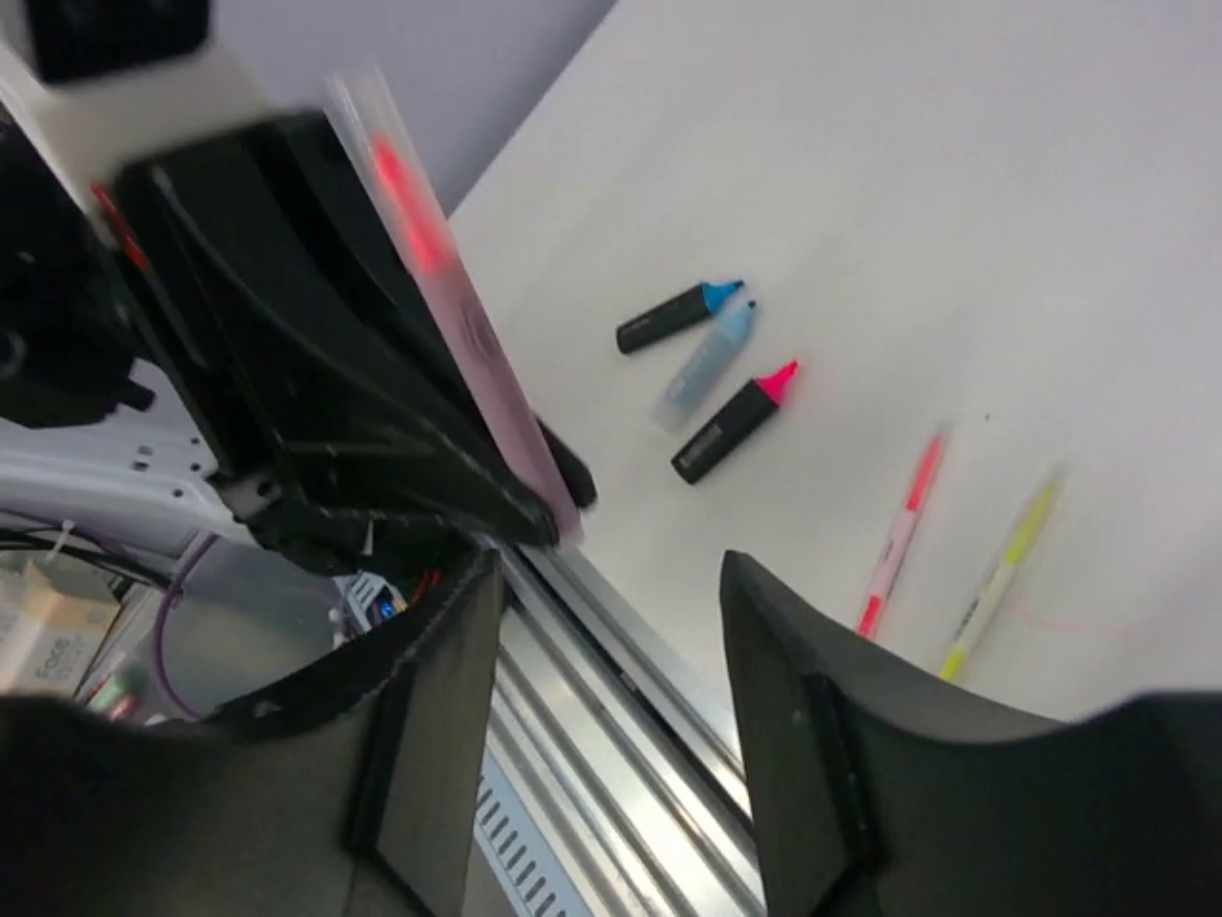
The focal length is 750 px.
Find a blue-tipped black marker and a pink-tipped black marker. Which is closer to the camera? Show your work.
Blue-tipped black marker: at (697, 304), depth ≈ 50.8 cm
Pink-tipped black marker: at (760, 396), depth ≈ 45.3 cm
Depths: 45.3 < 50.8
Answer: pink-tipped black marker
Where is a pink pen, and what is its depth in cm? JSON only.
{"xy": [902, 533], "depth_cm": 38.7}
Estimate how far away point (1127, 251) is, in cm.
38.3
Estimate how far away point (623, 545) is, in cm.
48.4
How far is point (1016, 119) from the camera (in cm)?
44.5
